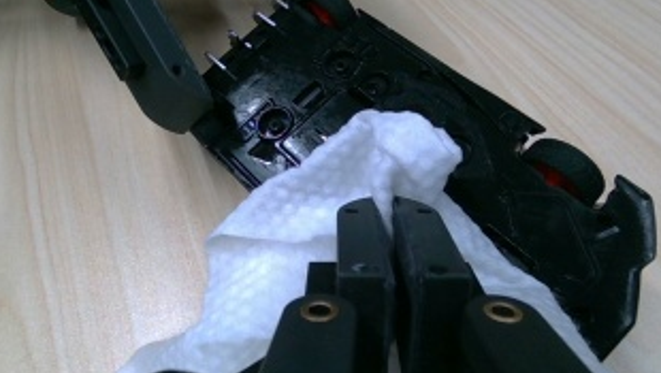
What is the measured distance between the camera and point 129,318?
13.9 centimetres

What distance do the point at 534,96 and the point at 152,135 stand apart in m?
0.151

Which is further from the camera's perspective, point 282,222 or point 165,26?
point 165,26

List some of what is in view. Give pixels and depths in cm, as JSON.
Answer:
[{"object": "white wipe", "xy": [312, 224], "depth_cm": 9.3}]

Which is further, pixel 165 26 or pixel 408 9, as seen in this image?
pixel 408 9

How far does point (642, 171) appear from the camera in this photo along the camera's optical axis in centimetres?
15.5

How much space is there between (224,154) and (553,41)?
14.8cm

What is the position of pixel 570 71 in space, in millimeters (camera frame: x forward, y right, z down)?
(188, 97, -47)

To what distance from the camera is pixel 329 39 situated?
154 mm

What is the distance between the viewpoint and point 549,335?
5.9 cm

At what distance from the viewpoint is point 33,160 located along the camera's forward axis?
0.184 meters

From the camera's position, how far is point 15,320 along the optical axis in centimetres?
14.2

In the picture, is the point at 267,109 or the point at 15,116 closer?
the point at 267,109

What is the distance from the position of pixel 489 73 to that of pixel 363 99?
0.248 feet

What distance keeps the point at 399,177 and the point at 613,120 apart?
4.66 inches

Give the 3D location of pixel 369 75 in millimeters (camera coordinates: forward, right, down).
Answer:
(145, 12, -34)

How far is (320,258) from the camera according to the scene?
0.090 metres

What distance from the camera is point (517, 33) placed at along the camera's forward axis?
0.205m
